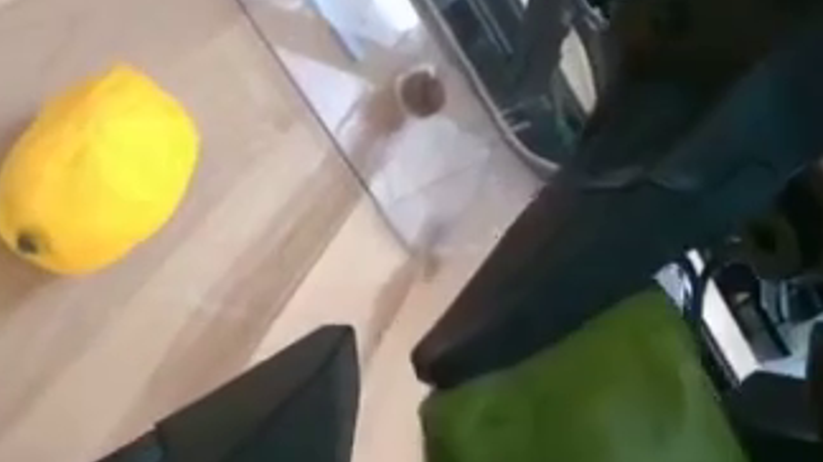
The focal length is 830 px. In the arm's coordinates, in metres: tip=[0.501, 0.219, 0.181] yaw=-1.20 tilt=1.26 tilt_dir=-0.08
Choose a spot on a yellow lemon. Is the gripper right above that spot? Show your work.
Yellow lemon: pixel (100, 161)
Where the gripper would land: (585, 352)
Gap right in the picture: about -0.015 m
Gap up in the picture: about 0.097 m
Picture right, in the arm's axes = (cos(yaw), sin(yaw)) = (cos(-1.20), sin(-1.20)) = (0.362, -0.932)
Picture up, in the arm's axes = (-sin(yaw), cos(yaw)) = (0.932, 0.362)
Move = gap right * picture right + gap up * picture up = -0.015 * (0.362, -0.932) + 0.097 * (0.932, 0.362) = (0.085, 0.049) m
Goal = tip + move = (0.501, 0.219) + (0.085, 0.049) = (0.586, 0.268) m
Length of the move = sqrt(0.085^2 + 0.049^2) = 0.098 m
Lined up (within 0.02 m)? 0.098 >= 0.02, so no
